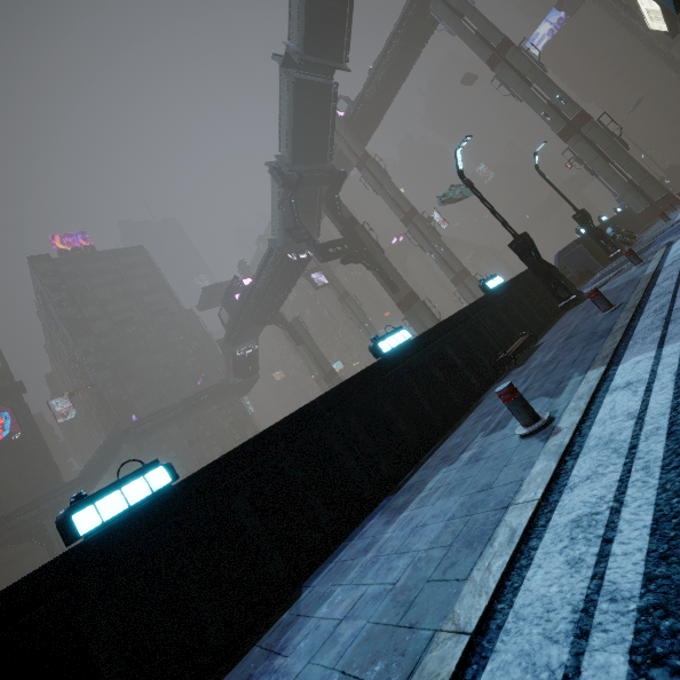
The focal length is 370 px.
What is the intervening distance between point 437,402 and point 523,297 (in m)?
6.77

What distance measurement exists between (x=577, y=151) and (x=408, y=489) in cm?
3514

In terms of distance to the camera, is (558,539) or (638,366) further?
(638,366)

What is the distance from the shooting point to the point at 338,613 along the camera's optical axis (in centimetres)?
342

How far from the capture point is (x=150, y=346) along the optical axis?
196 ft

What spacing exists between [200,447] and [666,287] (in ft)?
186

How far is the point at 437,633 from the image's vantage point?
89.6 inches

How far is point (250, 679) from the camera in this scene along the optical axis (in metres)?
3.34

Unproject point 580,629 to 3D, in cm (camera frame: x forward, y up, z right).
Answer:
(173, -134, 112)

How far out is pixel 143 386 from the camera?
2199 inches

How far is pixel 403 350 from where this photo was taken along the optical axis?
27.3 feet

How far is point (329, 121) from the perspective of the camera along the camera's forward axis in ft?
101

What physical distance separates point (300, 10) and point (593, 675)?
33.0 meters

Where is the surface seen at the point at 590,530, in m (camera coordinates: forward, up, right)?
(2.29, -1.17, 1.53)

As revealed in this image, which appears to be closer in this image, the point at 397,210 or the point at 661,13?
the point at 661,13

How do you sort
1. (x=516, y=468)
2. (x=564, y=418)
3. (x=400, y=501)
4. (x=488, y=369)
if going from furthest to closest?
1. (x=488, y=369)
2. (x=400, y=501)
3. (x=564, y=418)
4. (x=516, y=468)

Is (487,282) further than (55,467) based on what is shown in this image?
No

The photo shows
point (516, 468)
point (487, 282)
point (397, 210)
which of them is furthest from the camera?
point (397, 210)

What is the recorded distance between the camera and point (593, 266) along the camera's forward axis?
61.5ft

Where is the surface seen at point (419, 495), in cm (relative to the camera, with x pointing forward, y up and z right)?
(502, -211, 108)

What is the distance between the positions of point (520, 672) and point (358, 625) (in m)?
1.64

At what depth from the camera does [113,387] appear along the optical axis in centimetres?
5238

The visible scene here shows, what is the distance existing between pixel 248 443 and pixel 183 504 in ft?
3.90
